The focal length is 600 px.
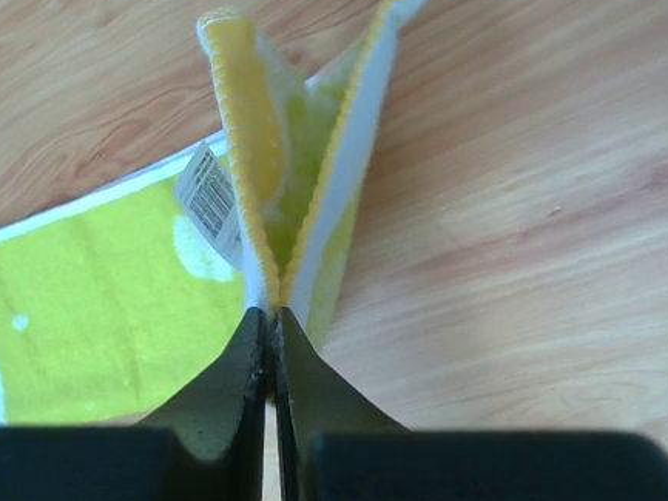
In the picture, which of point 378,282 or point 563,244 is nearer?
point 563,244

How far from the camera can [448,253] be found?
10.61 inches

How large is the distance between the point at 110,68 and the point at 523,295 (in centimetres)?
22.3

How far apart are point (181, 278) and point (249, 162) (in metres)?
0.159

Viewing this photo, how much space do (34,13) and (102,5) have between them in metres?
0.042

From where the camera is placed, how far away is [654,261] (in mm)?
250

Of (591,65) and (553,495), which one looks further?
(591,65)

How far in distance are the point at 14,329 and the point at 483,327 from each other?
0.263m

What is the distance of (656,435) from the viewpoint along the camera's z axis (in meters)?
0.267

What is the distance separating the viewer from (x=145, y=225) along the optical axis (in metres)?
0.303

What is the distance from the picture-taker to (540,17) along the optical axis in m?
0.239

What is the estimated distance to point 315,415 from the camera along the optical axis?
0.278 feet

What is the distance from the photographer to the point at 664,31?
0.231 meters

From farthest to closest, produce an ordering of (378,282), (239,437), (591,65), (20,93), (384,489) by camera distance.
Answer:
1. (20,93)
2. (378,282)
3. (591,65)
4. (239,437)
5. (384,489)

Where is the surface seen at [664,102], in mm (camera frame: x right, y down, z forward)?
(124, -56, 236)

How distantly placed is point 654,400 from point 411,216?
12.7cm

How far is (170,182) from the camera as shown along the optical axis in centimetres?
29.3

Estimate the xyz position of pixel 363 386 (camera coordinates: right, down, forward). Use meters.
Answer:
(0.014, 0.066, 0.295)

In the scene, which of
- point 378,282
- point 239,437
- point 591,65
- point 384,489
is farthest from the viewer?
point 378,282

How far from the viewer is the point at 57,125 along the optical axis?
303 mm

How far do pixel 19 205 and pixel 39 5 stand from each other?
0.357 ft

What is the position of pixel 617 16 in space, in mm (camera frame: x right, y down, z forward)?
(106, -88, 233)

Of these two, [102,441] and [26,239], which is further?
[26,239]
